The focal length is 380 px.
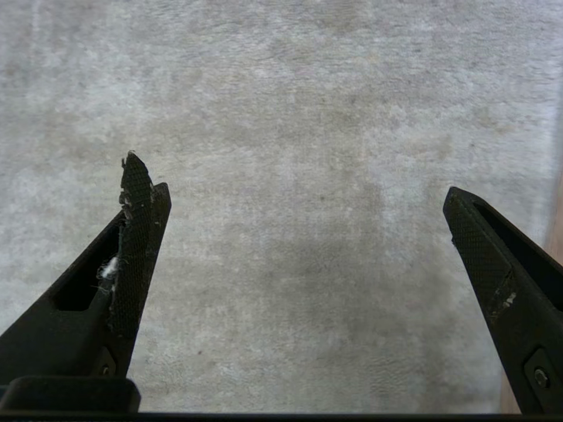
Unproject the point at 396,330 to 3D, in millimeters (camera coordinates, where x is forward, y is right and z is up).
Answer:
(426, 130, -135)

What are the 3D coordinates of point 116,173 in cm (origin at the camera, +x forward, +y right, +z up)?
(36.5, -15.9, 3.6)

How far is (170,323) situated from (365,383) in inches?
9.21

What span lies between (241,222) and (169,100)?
0.135 meters

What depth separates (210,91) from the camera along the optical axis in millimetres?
355

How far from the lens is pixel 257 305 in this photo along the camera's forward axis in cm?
40.3

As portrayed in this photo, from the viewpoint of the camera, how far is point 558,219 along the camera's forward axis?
41.5 centimetres

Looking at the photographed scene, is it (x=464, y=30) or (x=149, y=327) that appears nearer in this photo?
(x=464, y=30)

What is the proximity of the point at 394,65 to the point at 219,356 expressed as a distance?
345mm

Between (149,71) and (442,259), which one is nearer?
(149,71)

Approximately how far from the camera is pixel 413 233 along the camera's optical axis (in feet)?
1.291

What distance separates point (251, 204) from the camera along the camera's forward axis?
0.381m

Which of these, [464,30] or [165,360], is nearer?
[464,30]

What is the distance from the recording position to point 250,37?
0.342m

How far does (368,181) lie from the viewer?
37.7 cm

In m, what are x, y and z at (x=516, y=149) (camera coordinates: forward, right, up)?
(0.385, 0.238, 0.062)

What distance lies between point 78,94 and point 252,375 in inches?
13.28

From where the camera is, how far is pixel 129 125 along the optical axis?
357 millimetres

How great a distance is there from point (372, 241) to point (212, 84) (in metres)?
0.221

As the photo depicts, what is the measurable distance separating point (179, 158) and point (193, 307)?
156mm

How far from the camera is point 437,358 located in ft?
1.471
